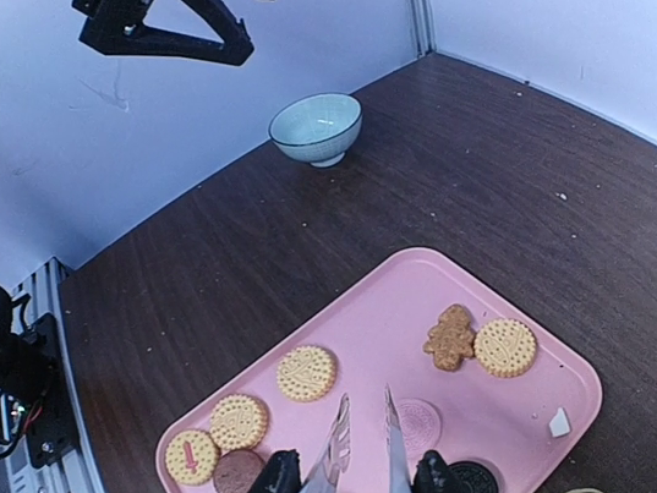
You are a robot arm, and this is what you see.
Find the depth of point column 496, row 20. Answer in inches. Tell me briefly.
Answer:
The depth of point column 496, row 20 is 21.1 in.
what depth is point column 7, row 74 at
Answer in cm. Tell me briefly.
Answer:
From the viewpoint of this photo, point column 7, row 74 is 37.2 cm away.
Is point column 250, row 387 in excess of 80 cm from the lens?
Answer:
No
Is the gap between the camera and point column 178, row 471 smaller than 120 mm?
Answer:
No
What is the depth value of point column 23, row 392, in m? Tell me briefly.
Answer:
In this image, the depth of point column 23, row 392 is roughly 0.336 m.
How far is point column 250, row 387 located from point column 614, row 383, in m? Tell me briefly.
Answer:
Measured in 3D, the distance from point column 250, row 387 to point column 614, row 383 is 0.293 m.
